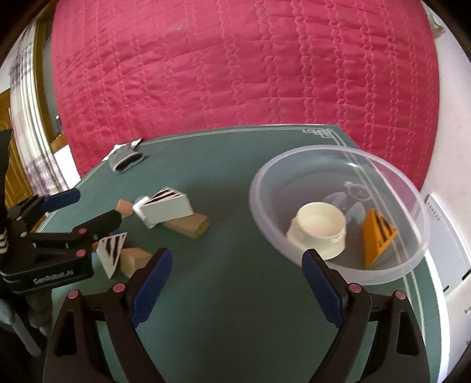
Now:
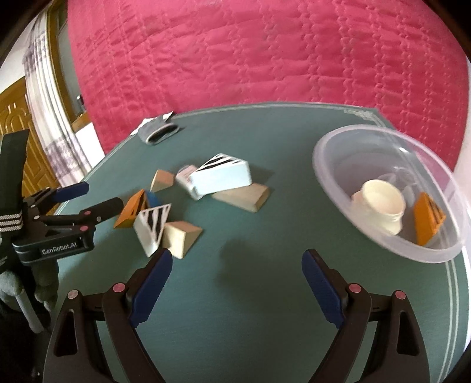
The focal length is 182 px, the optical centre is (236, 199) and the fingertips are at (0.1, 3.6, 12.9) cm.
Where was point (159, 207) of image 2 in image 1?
[116, 235]
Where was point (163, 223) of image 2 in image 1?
[119, 250]
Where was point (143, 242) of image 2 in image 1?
[104, 265]
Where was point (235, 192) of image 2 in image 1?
[180, 222]
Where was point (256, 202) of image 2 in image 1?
[196, 231]
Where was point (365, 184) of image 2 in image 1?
[302, 208]
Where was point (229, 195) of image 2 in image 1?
[175, 224]
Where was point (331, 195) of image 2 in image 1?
[258, 223]
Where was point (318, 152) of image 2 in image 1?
[257, 179]
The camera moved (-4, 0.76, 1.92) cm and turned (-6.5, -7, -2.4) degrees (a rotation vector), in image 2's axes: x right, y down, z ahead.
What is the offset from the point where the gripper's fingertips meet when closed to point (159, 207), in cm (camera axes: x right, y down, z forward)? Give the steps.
In image 1: (116, 235)
Lens distortion: too large to triangulate
Depth by eye ≈ 17.7 cm
Right of the camera ≈ -7.9 cm
Down from the camera ≈ 0.8 cm
From the fingertips = (right, down, depth) − fingertips = (-7.9, 0.8, 17.7) − (0.1, 3.6, 12.9) = (-8.0, -2.8, 4.8) cm
If I closed now, would that point be between the fingertips? no
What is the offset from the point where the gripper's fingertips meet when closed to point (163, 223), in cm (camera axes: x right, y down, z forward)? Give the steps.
In image 1: (119, 250)
Lens distortion: too large to triangulate
Depth by eye ≈ 16.9 cm
Right of the camera ≈ -7.2 cm
Down from the camera ≈ 2.4 cm
From the fingertips = (right, down, depth) − fingertips = (-7.2, 2.4, 16.9) − (0.1, 3.6, 12.9) = (-7.3, -1.2, 4.0) cm
If I closed now, would that point be between the fingertips? no
